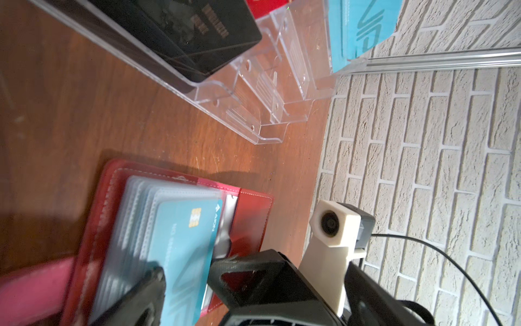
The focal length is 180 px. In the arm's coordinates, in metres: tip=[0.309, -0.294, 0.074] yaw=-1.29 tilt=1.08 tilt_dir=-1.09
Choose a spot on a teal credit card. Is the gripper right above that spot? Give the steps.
Teal credit card: pixel (183, 239)
Where the gripper would land: (191, 247)
Offset right in the image ≈ -0.006 m
Offset up in the image ≈ 0.009 m
Image right, in the arm's axes = (cos(yaw), sin(yaw)) = (cos(-1.29), sin(-1.29)) = (0.277, -0.961)
Image up, in the arm's axes = (-sin(yaw), cos(yaw)) = (0.961, 0.277)
Move = offset right × image right + offset up × image up = -0.006 × (0.277, -0.961) + 0.009 × (0.961, 0.277) = (0.007, 0.008) m
Goal = tip + move = (0.309, -0.294) + (0.007, 0.008) = (0.316, -0.286) m
Distance to move = √(0.007² + 0.008²) = 0.011 m
Lined up (within 0.02 m)? 0.011 < 0.02, so yes
